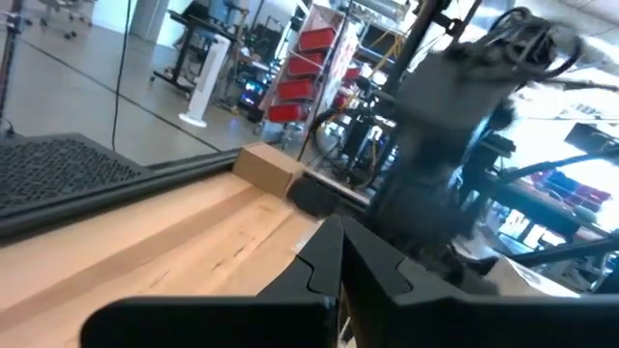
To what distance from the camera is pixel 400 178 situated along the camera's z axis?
0.258 meters

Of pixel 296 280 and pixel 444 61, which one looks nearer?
pixel 296 280

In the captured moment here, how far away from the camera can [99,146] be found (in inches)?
29.32

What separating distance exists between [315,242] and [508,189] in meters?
1.046

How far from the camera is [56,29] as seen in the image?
4216mm

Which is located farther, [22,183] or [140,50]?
[140,50]

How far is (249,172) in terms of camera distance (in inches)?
22.13

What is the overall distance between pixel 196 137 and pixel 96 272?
2.837 m

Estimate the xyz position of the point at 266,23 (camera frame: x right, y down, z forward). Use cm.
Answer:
(-61.2, -206.3, 419.2)

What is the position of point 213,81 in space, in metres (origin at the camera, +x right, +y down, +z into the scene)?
(-1.030, -0.995, 3.259)

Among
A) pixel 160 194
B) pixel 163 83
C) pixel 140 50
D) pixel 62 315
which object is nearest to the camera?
pixel 62 315

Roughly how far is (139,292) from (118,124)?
2.585 meters

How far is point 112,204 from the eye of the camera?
1.073ft

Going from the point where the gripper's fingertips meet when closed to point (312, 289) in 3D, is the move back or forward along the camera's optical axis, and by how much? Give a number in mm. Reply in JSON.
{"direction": "back", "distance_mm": 51}

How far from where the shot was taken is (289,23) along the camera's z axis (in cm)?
416.7

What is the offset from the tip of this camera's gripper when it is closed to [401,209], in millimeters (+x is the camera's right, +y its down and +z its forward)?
(62, 7, 142)

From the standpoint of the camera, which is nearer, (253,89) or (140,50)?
(253,89)

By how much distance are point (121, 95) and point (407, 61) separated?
299.8 centimetres

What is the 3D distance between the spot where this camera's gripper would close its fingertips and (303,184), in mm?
550

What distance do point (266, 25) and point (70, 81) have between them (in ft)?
7.953

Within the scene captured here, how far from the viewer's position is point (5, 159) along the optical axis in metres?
0.552

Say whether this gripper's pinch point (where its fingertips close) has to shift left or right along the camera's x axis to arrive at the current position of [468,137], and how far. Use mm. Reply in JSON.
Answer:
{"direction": "right", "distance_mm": 102}

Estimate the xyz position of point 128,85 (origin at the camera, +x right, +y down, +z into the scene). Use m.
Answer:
(-2.053, -1.022, 3.469)

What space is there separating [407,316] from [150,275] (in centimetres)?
27.8

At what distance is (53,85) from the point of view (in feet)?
8.200

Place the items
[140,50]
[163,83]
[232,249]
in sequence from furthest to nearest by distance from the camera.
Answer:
[140,50], [163,83], [232,249]

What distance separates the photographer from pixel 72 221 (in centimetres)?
28.5
